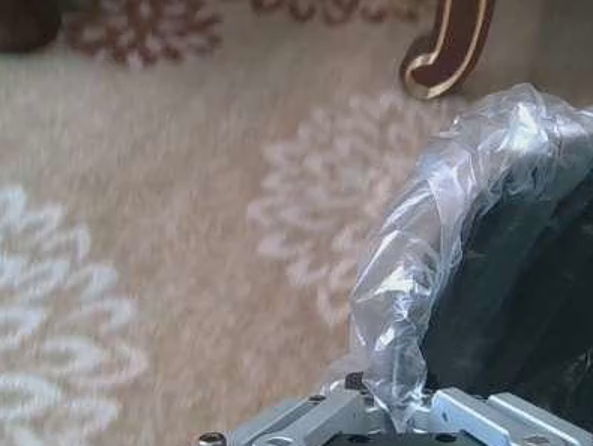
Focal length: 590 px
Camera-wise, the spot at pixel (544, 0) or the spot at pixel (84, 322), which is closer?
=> The spot at pixel (84, 322)
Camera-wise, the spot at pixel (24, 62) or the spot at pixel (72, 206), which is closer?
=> The spot at pixel (72, 206)
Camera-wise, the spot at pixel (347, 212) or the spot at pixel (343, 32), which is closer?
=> The spot at pixel (347, 212)
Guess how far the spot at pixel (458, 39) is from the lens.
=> 0.724 m
